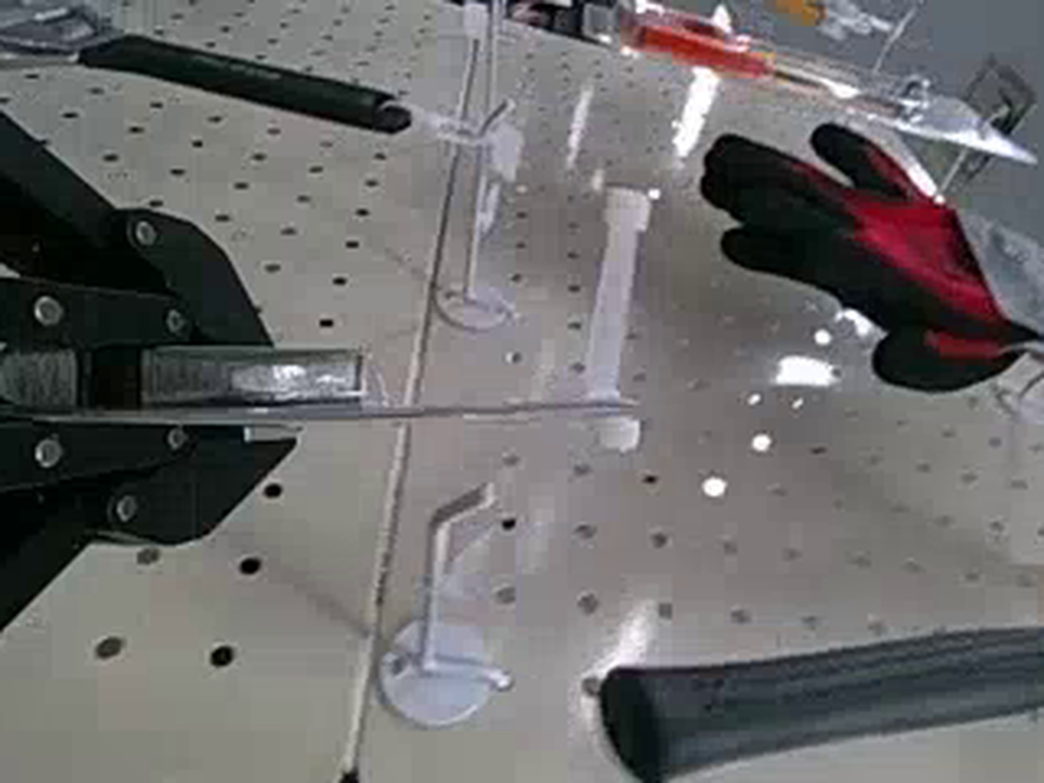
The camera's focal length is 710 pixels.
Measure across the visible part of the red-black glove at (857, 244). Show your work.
True size ≈ 16.1 cm
Edge pixels: (728, 141), (1005, 363)
Size in the image = √((1005 - 728)² + (363 - 141)²) = 355 px
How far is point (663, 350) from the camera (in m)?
0.352
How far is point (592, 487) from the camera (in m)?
0.280
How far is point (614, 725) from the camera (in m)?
0.130
